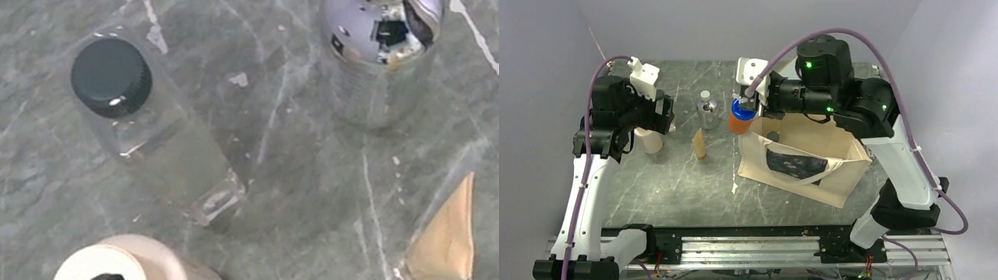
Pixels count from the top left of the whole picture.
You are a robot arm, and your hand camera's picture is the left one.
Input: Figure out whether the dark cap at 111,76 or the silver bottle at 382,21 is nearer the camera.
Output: That would be the dark cap.
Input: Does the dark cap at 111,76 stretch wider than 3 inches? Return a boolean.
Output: False
